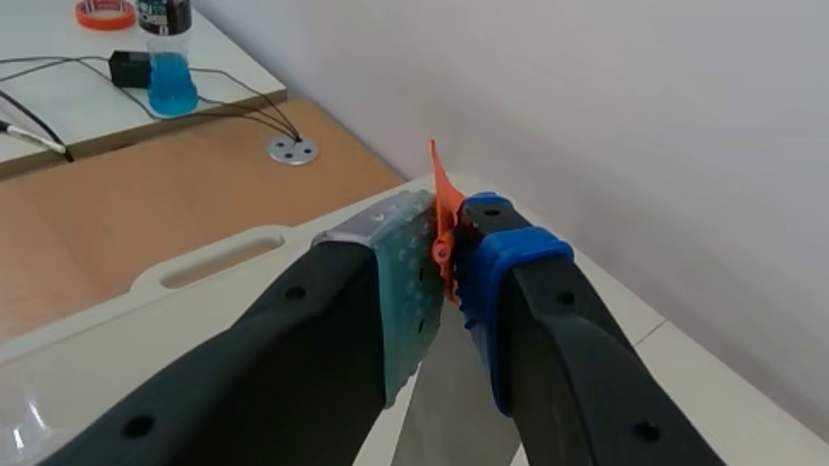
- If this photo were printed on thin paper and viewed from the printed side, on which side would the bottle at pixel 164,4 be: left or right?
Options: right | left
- left
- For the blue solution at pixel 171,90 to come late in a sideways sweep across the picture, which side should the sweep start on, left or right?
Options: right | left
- right
